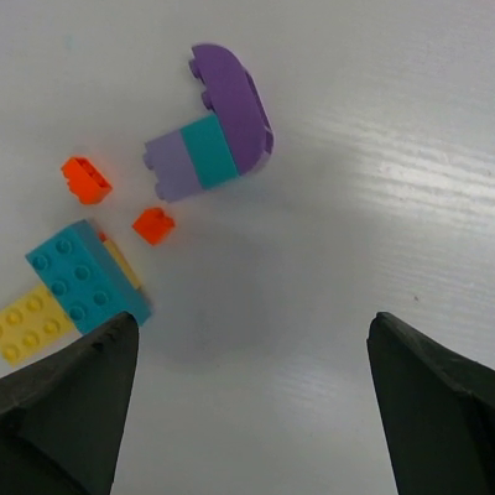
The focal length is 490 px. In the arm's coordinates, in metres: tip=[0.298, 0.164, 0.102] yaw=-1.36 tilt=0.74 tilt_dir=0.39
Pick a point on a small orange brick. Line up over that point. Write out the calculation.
Small orange brick: pixel (155, 224)
Going straight down, the gripper lands at: (287, 266)
Gap right in the picture ≈ -0.069 m
Gap up in the picture ≈ 0.023 m
Picture right, in the arm's axes = (cos(yaw), sin(yaw)) = (cos(-1.36), sin(-1.36)) = (0.209, -0.978)
Picture up, in the arm's axes = (-sin(yaw), cos(yaw)) = (0.978, 0.209)
Move = gap right · picture right + gap up · picture up = -0.069 · (0.209, -0.978) + 0.023 · (0.978, 0.209) = (0.008, 0.072) m
Goal = tip + move = (0.298, 0.164) + (0.008, 0.072) = (0.306, 0.236) m
Distance to move = √(0.008² + 0.072²) = 0.072 m
Lined up to begin with (within 0.02 m)? 0.072 ≥ 0.02, so no
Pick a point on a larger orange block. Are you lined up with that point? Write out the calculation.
Larger orange block: pixel (86, 181)
Going straight down, the gripper lands at: (287, 266)
Gap right in the picture ≈ -0.105 m
Gap up in the picture ≈ 0.046 m
Picture right, in the arm's axes = (cos(yaw), sin(yaw)) = (cos(-1.36), sin(-1.36)) = (0.209, -0.978)
Picture up, in the arm's axes = (-sin(yaw), cos(yaw)) = (0.978, 0.209)
Move = gap right · picture right + gap up · picture up = -0.105 · (0.209, -0.978) + 0.046 · (0.978, 0.209) = (0.023, 0.112) m
Goal = tip + move = (0.298, 0.164) + (0.023, 0.112) = (0.321, 0.276) m
Distance to move = √(0.023² + 0.112²) = 0.114 m
Lined up (within 0.02 m)? 0.114 ≥ 0.02, so no
